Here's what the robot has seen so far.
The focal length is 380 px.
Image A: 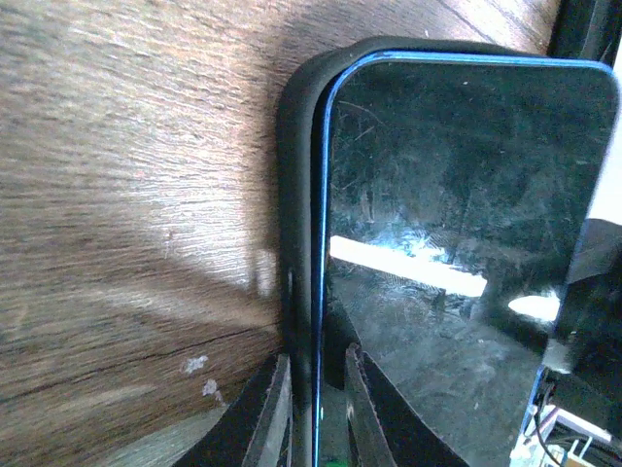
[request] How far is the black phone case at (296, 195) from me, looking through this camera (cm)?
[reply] Approximately 7.6 centimeters.
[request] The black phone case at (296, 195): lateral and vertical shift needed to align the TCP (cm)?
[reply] Left: 0.4 centimeters, up: 4.7 centimeters.
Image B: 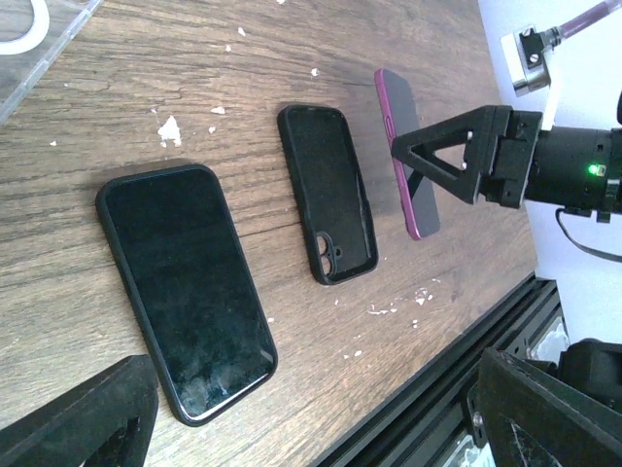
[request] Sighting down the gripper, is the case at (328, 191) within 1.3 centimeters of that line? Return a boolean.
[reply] False
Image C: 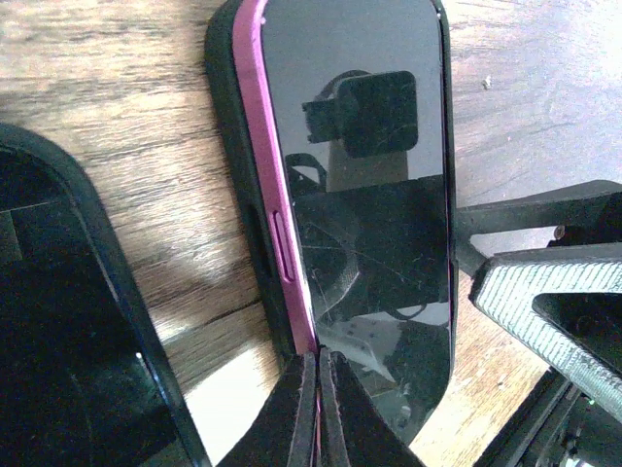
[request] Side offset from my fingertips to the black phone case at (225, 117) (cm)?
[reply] Left: 2.0 centimeters.
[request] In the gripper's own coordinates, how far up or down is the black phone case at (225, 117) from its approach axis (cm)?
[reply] Up: 6.0 centimeters.
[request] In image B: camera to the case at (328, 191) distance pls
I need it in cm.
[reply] Approximately 32.8 centimeters.
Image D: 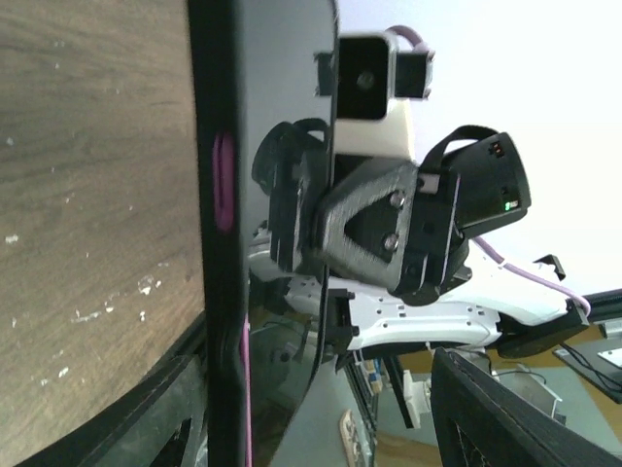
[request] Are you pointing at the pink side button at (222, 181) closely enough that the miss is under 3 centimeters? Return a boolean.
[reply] False
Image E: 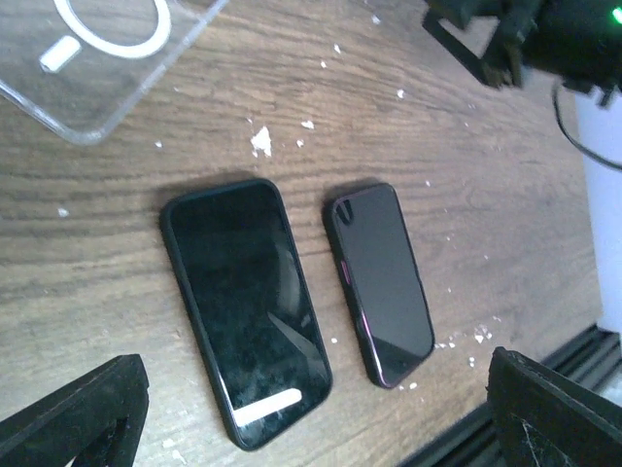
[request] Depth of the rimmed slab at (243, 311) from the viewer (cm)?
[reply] Approximately 22.1 centimeters.
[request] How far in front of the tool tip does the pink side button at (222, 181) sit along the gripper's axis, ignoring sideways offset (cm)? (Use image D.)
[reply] Approximately 0.5 centimeters.
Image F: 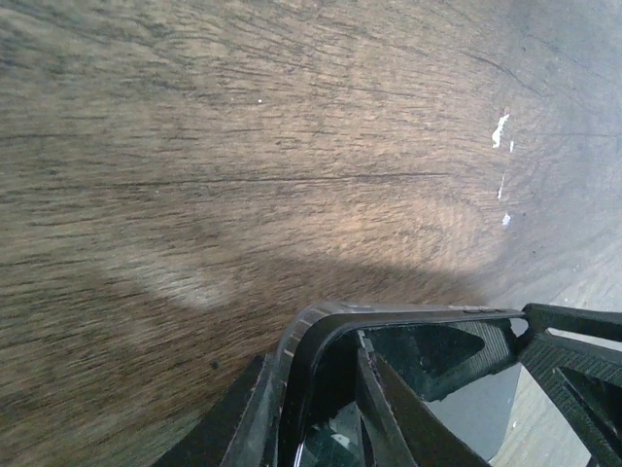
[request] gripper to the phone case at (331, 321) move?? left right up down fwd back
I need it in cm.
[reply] Right: 0.4 centimeters, up: 1.2 centimeters, forward: 0.6 centimeters.
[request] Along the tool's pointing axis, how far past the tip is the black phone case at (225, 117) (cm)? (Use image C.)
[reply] Approximately 1.4 centimeters.
